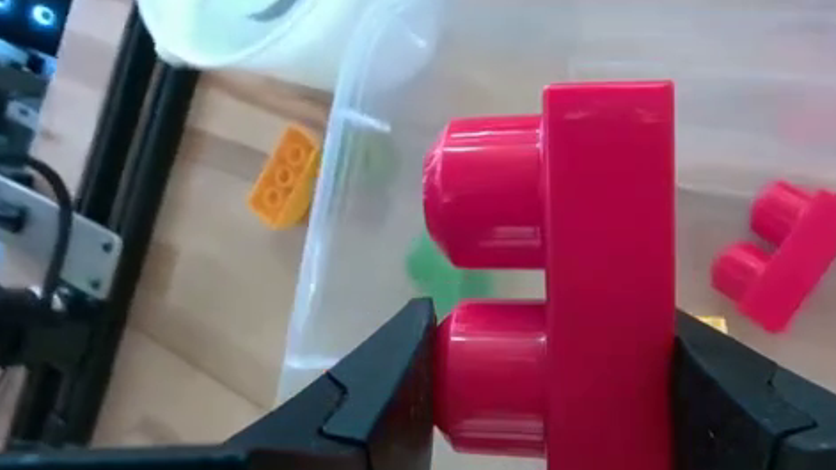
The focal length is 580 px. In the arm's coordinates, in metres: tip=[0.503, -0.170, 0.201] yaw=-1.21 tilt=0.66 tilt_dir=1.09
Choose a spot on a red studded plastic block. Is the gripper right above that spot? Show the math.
Red studded plastic block: at (567, 298)
Going straight down, the gripper lands at: (547, 332)
Gap right in the picture: about 0.012 m
Gap up in the picture: about 0.006 m
Picture right, in the arm's axes = (cos(yaw), sin(yaw)) = (cos(-1.21), sin(-1.21)) = (0.353, -0.936)
Picture up, in the arm's axes = (-sin(yaw), cos(yaw)) = (0.936, 0.353)
Move = gap right * picture right + gap up * picture up = 0.012 * (0.353, -0.936) + 0.006 * (0.936, 0.353) = (0.010, -0.009) m
Target = tip + move = (0.503, -0.170) + (0.010, -0.009) = (0.513, -0.179) m
Length of the move = sqrt(0.010^2 + (-0.009)^2) = 0.013 m
Lined up (within 0.02 m)? 0.013 < 0.02, so yes
